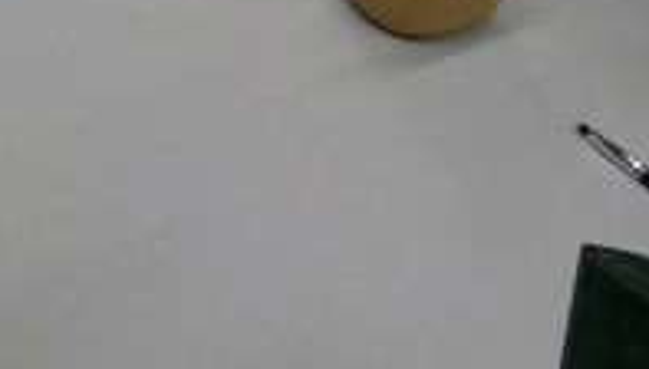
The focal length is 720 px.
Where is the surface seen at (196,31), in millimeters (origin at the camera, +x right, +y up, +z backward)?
(-64, 75, -354)

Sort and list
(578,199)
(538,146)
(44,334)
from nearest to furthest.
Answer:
(44,334) → (578,199) → (538,146)

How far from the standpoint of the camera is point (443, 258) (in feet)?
0.88

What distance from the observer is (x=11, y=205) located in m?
0.24

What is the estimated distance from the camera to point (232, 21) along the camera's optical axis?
0.37m

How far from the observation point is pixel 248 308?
0.23 metres

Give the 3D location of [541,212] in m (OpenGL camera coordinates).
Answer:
(0.083, -0.012, -0.299)

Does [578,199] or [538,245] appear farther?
[578,199]

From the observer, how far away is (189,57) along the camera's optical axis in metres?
0.34

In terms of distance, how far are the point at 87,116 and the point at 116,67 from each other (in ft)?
0.13

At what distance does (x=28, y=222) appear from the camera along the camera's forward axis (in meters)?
0.24

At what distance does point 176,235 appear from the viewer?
0.25 meters

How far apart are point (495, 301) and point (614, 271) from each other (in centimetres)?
16.9

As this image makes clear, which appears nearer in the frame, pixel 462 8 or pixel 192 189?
pixel 192 189

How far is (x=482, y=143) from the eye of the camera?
32.6 cm

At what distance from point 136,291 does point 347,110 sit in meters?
0.14

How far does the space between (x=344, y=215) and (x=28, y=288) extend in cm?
11.9

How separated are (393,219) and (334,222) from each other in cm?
2.3

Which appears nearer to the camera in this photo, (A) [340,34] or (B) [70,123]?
(B) [70,123]

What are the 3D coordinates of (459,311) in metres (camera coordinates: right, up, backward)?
(0.044, -0.043, -0.251)

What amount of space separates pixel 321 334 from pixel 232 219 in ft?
0.19

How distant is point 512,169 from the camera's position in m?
0.32

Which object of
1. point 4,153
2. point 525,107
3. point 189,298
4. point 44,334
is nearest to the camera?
point 44,334
